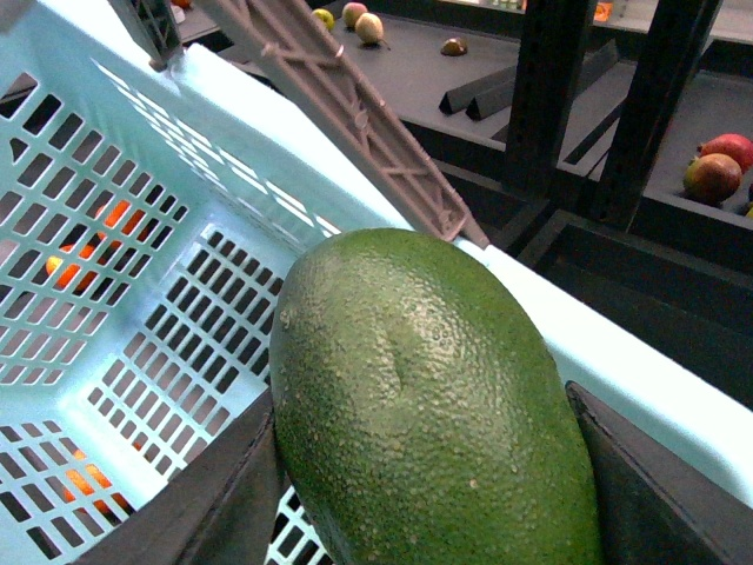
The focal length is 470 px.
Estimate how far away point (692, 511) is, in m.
0.06
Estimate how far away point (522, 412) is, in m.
0.07
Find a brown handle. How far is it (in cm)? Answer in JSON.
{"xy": [353, 130], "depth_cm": 13.0}
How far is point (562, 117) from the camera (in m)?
0.65
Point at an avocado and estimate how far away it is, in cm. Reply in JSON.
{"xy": [424, 365], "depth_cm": 7.1}
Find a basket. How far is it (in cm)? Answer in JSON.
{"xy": [612, 377], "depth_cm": 13.7}
